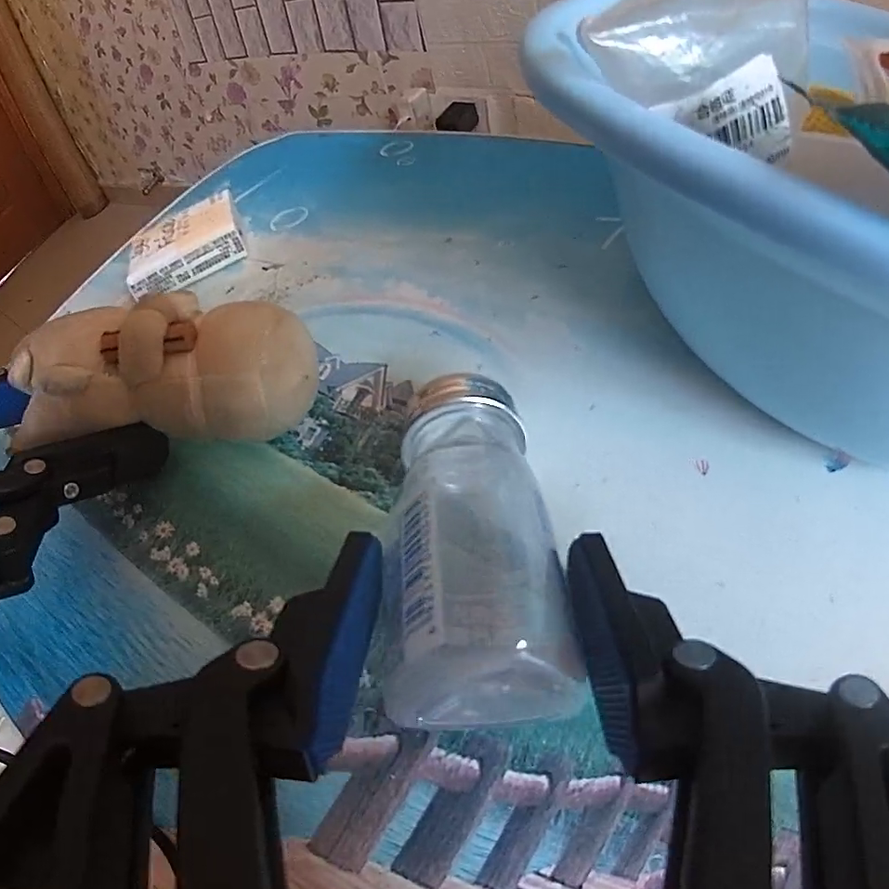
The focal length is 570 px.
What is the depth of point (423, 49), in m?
0.77
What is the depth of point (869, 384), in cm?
10.5
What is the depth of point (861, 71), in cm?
12.9
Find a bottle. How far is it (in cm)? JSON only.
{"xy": [484, 648], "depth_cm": 8.9}
